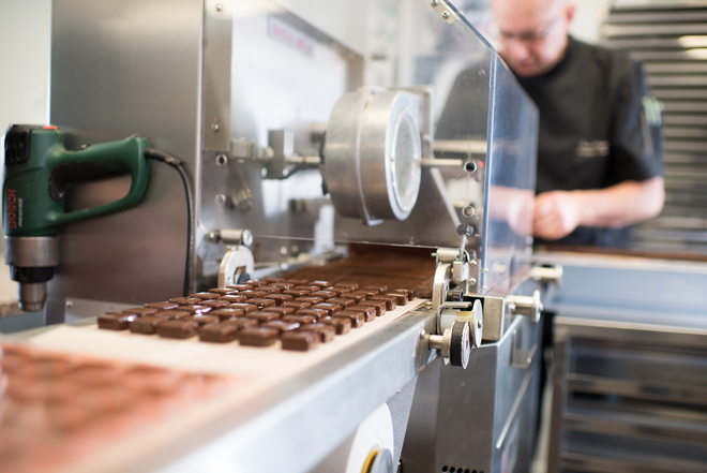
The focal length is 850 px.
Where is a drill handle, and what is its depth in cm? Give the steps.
Pixel: (99, 170)
Edge pixels: (50, 194), (145, 158)
Span in pixels = sqrt((145 - 50)**2 + (194 - 158)**2) = 102 px
Real span ~ 11.3 cm
Distance = focal length * real span / span in pixels = 850 * 11.3 / 102 = 94.2 cm
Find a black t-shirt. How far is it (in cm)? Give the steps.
Pixel: (595, 130)
Edge pixels: (586, 44), (603, 246)
Span in pixels = sqrt((603 - 586)**2 + (246 - 44)**2) = 203 px
Real span ~ 42.5 cm
Distance = focal length * real span / span in pixels = 850 * 42.5 / 203 = 178.0 cm
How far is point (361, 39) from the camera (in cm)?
121.7
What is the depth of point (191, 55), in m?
0.947
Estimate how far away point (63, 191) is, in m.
0.992
